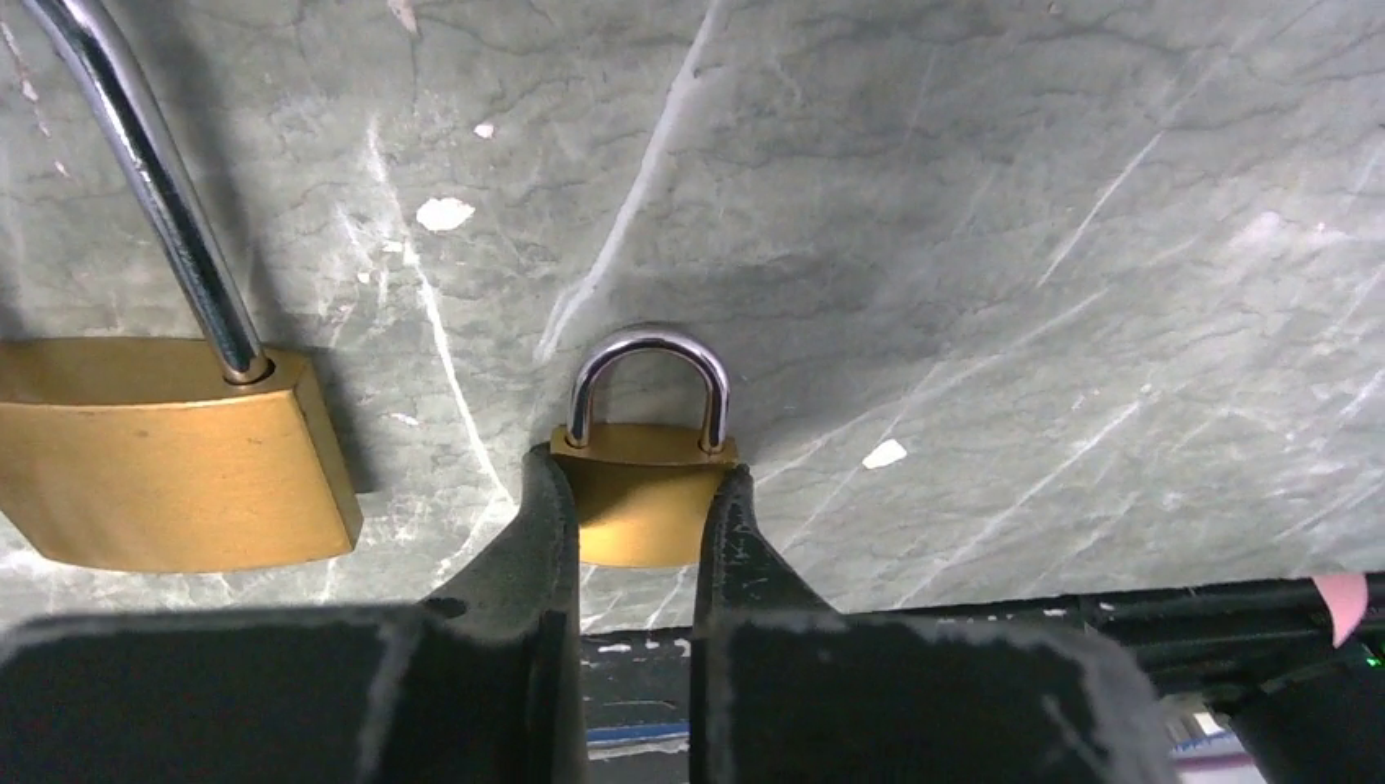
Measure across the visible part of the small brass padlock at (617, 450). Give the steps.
Actual span ≈ 3.4 cm
Opposite edges: (555, 458), (727, 437)
Span in the image = √((727 − 555)² + (458 − 437)²) = 173 px
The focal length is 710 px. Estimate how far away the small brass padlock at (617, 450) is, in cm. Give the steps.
Depth = focal length × actual span ÷ span in the image = 710 × 3.4 ÷ 173 = 14.0 cm
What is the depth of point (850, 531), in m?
0.182
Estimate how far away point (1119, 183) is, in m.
0.118
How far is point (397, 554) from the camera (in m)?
0.167
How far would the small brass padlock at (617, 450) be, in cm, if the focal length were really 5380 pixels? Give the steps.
Depth = focal length × actual span ÷ span in the image = 5380 × 3.4 ÷ 173 = 105.7 cm
